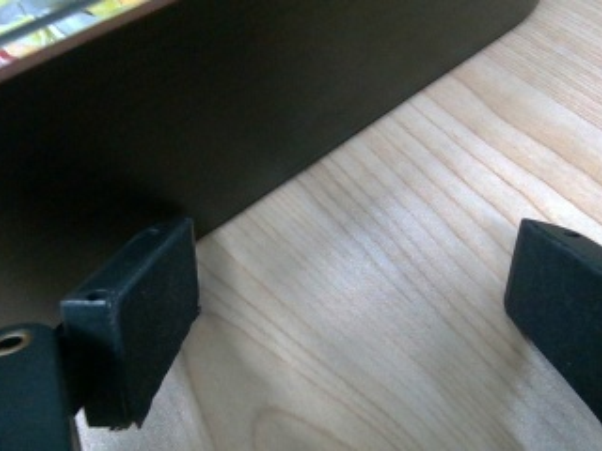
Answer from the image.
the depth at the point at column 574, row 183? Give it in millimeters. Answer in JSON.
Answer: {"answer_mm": 116}
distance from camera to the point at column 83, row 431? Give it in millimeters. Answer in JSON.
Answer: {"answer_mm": 82}
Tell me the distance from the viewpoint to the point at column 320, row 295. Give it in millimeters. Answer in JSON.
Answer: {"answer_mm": 103}
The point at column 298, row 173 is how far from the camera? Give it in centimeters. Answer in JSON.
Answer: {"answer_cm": 12.0}
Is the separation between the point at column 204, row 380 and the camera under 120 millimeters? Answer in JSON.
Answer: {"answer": true}
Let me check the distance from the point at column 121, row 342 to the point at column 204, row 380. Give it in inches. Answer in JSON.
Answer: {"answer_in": 1.5}
